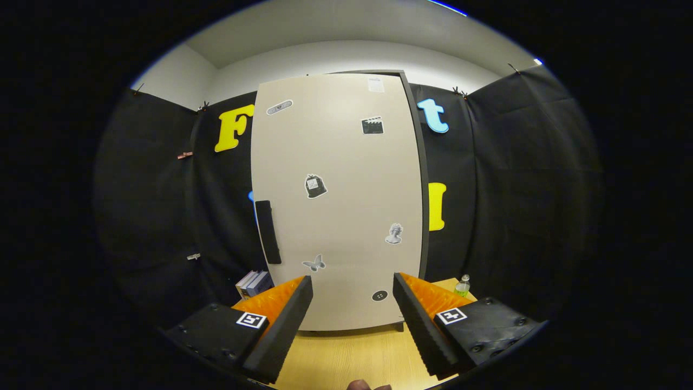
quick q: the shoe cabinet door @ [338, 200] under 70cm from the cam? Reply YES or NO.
YES

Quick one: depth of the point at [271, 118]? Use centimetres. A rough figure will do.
33cm

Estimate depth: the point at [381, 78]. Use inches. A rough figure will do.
13in

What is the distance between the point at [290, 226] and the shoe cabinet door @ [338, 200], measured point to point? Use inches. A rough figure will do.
5in

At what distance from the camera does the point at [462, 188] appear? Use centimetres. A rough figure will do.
85cm

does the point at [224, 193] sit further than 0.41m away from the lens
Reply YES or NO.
YES

